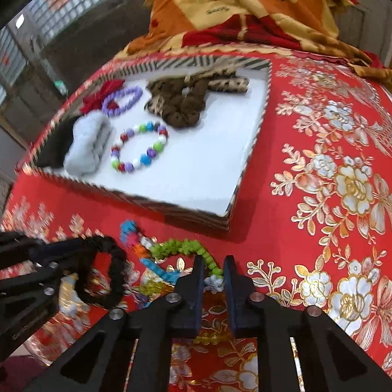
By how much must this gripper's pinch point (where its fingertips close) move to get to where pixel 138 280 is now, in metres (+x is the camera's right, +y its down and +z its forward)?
(-0.059, 0.018, 0.010)

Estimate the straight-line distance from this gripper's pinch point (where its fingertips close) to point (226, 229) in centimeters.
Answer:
2.7

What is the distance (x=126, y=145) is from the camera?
20.3cm

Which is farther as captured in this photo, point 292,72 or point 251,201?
point 292,72

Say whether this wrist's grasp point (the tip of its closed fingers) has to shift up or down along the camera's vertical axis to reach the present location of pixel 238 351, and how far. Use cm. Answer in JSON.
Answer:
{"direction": "down", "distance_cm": 6.1}

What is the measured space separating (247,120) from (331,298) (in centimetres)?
18.6

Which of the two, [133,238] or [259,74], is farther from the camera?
[259,74]

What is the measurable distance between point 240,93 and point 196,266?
20.8 centimetres

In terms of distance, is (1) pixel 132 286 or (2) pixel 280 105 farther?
(2) pixel 280 105

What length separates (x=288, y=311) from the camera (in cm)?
6.2

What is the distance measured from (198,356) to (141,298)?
64 millimetres

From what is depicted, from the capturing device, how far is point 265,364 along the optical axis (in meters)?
0.038

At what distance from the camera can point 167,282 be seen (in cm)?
12.6

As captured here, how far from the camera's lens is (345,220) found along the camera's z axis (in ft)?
0.388

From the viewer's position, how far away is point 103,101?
0.256 metres

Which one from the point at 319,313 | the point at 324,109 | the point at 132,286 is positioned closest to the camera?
the point at 319,313

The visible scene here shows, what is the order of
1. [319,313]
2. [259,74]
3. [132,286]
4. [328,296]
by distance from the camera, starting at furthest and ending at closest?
1. [259,74]
2. [132,286]
3. [328,296]
4. [319,313]

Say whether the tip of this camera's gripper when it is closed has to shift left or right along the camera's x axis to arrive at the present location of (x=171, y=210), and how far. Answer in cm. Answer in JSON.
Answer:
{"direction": "left", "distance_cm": 2.7}

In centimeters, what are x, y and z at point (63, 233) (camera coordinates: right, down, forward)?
(-15.5, 3.9, 17.3)

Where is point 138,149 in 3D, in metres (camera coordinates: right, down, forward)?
(-0.064, -0.052, 0.194)

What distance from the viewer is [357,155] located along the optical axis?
0.141 metres

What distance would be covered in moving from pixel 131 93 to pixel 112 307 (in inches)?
11.94

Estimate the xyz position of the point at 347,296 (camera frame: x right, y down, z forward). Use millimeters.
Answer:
(115, 74, 91)

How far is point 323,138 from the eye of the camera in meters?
0.158

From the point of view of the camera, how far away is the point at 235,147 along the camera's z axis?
0.551ft

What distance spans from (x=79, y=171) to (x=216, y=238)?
0.168 metres

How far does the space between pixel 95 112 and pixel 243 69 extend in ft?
0.669
